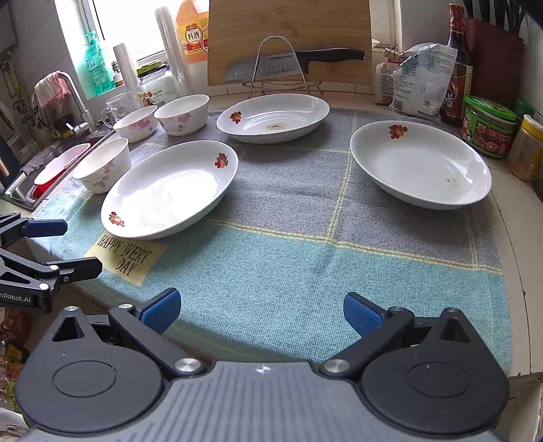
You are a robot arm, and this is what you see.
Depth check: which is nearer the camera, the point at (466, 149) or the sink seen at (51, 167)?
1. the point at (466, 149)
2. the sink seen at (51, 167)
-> 1
